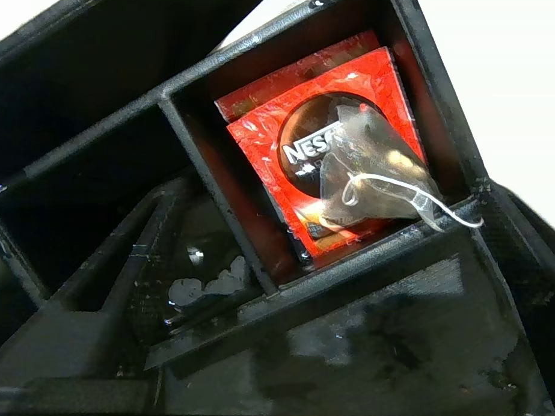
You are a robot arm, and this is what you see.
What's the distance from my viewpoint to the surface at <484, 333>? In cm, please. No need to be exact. 18 cm
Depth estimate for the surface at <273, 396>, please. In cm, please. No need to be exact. 20 cm
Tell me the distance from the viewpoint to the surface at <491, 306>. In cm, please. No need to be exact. 18 cm
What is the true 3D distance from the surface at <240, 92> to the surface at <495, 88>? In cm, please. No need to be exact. 13 cm
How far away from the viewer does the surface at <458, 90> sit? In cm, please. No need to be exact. 19 cm
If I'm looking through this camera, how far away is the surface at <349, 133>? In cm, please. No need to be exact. 14 cm
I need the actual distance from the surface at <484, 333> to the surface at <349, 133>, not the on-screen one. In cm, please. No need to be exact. 12 cm
